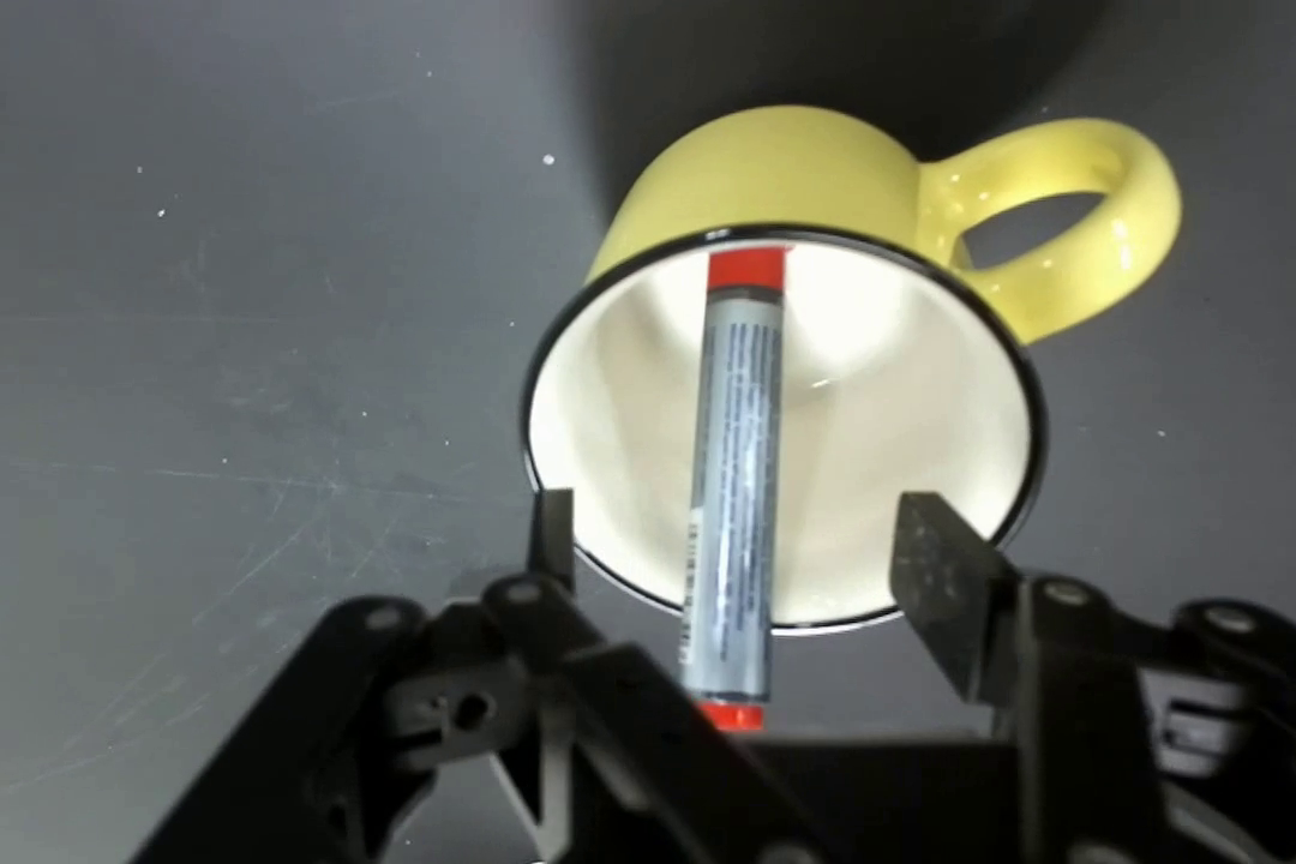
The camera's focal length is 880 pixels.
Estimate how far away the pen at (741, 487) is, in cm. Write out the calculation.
True span ≈ 1.7 cm
Opposite edges: (692, 485), (776, 489)
Span in pixels = √((776 − 692)² + (489 − 485)²) = 84 px
Distance = focal length × true span / span in pixels = 880 × 1.7 / 84 = 17.8 cm
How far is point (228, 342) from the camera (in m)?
0.29
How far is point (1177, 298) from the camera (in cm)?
22.9
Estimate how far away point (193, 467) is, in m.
0.33
